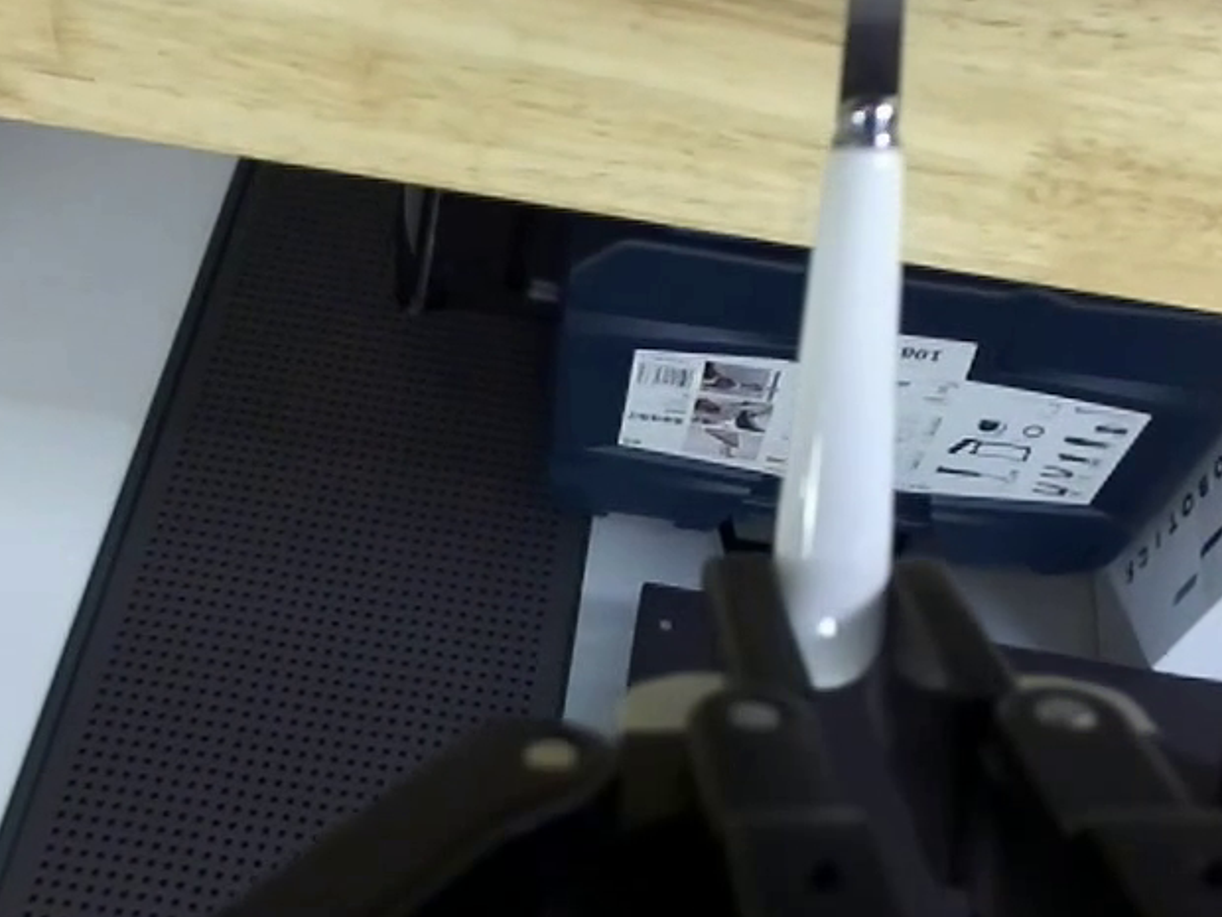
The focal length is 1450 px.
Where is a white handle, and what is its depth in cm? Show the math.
Location: (834, 493)
Edges: (822, 687), (864, 148)
Span in the image = √((864 − 822)² + (687 − 148)²) = 541 px
Physical span ≈ 5.8 cm
Distance = focal length × physical span ÷ span in the image = 1450 × 5.8 ÷ 541 = 15.5 cm
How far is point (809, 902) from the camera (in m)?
0.095
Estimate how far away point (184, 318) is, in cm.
103.2
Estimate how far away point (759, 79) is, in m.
0.365
